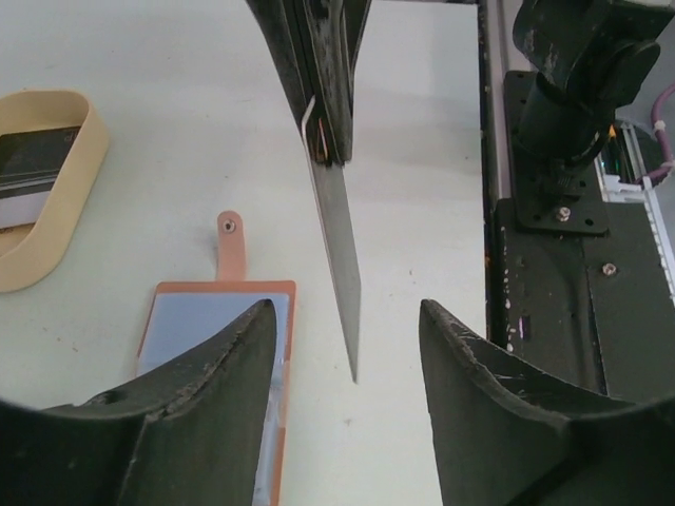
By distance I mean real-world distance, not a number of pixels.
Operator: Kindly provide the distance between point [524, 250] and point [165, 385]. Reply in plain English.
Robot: Around 31.9 centimetres.
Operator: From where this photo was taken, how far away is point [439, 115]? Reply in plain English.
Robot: It's roughly 43.6 centimetres from the lens.
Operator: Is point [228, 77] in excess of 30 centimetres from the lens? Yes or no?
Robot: Yes
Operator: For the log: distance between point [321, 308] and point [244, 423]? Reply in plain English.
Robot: Looks like 23.0 centimetres.
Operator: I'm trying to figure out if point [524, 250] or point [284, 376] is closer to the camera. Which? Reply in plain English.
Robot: Going with point [284, 376].
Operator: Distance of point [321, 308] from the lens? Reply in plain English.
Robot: 32.9 centimetres from the camera.
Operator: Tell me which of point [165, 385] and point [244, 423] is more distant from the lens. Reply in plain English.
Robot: Point [244, 423] lies farther out.
